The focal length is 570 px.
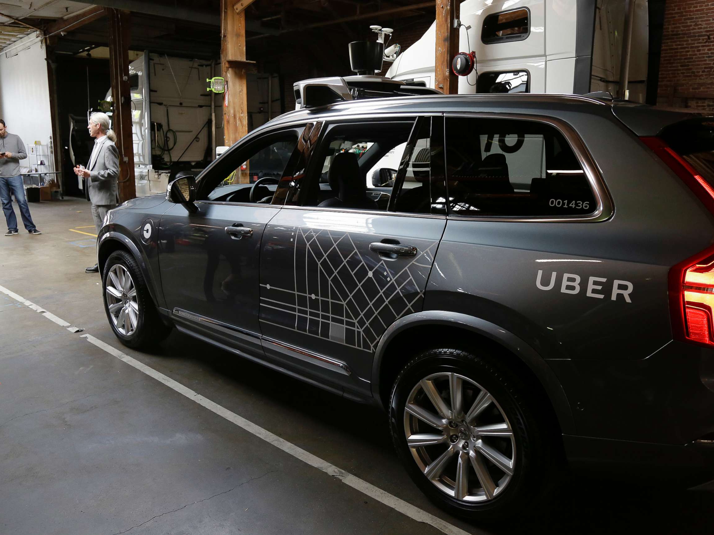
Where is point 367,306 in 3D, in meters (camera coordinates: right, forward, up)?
(0.05, 2.50, -0.17)

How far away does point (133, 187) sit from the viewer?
13102 mm

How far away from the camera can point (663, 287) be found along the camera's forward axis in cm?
168

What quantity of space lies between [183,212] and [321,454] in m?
1.73

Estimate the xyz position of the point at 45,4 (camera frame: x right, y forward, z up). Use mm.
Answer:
(-7455, 13828, 6312)

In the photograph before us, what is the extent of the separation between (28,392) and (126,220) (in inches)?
50.6

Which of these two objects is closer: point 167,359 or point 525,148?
point 525,148

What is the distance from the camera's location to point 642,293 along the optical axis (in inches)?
67.6

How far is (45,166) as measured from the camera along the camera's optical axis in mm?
18290

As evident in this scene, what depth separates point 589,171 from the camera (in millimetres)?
1939

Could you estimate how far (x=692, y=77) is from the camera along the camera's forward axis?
10960 millimetres

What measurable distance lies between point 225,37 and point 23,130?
50.1ft

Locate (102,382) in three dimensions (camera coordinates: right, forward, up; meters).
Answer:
(-1.67, 3.78, -0.76)

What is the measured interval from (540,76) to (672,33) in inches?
274

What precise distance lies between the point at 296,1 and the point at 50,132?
9.85 metres

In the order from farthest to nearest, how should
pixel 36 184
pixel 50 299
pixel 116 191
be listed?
pixel 36 184 > pixel 116 191 > pixel 50 299

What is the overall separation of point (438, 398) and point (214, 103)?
1262 centimetres

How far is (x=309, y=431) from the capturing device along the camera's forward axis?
3107mm

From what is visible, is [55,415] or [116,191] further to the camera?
[116,191]

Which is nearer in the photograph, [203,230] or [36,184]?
[203,230]

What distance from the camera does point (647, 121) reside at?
191 cm

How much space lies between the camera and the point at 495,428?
2.14 metres

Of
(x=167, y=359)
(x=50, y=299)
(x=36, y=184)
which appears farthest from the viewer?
(x=36, y=184)
